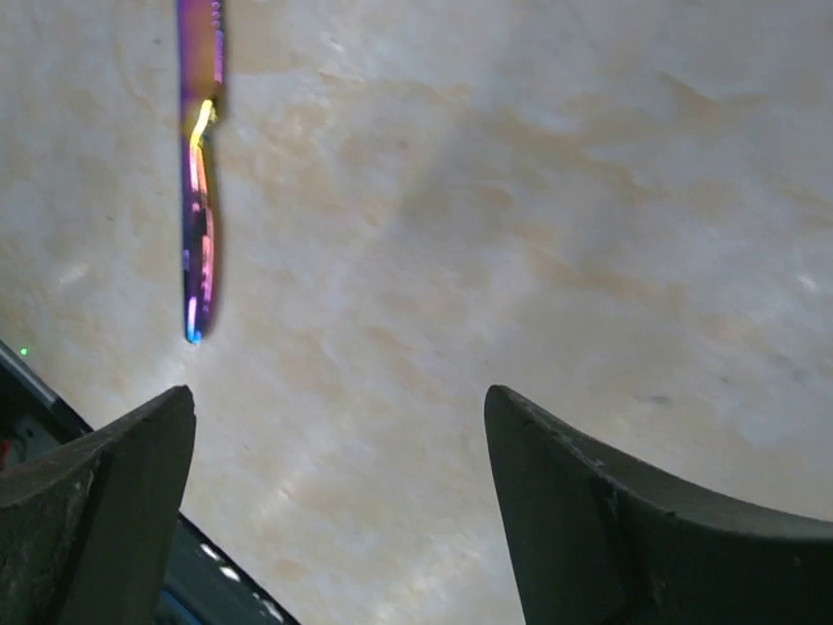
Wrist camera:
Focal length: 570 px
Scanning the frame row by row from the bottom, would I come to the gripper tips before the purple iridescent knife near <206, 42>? Yes.
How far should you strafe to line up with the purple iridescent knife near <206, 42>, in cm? My estimate is 5.1 cm left.
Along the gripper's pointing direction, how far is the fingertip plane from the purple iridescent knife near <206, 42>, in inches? About 5.2 in along the axis.
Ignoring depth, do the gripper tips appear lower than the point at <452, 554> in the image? No.
